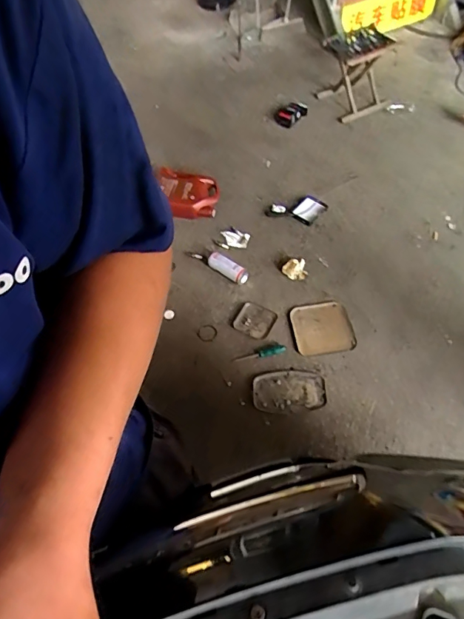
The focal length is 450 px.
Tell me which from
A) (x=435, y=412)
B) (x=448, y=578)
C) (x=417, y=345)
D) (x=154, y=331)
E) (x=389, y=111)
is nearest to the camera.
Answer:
(x=154, y=331)

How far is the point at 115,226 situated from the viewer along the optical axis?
312 mm

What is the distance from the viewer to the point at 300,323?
1.650m

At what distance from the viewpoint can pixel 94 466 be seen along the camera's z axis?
0.872 ft

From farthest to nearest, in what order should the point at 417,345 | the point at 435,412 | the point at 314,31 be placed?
the point at 314,31 → the point at 417,345 → the point at 435,412

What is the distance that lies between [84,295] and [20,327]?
0.050 m

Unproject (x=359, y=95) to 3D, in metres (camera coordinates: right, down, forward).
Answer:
(0.621, -1.044, 2.203)

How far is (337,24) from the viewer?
2.285 m

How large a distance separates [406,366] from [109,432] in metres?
1.453

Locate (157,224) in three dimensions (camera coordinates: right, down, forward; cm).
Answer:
(-5.5, -6.2, 33.2)

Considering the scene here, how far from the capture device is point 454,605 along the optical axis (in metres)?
0.431

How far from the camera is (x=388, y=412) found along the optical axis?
146.2 centimetres

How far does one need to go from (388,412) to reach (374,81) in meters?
1.485

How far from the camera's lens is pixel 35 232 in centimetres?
25.4

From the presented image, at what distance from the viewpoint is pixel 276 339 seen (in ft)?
5.317

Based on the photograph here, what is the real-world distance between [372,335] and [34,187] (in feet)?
5.003

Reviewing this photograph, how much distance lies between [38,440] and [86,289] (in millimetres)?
103

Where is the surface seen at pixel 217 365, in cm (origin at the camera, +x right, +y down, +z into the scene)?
(-5.1, 20.2, 162.1)

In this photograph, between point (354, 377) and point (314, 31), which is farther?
point (314, 31)

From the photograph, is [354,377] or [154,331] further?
[354,377]

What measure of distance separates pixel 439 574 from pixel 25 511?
1.253ft

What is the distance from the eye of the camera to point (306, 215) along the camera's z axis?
6.266 ft

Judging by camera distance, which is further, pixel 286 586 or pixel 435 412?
pixel 435 412
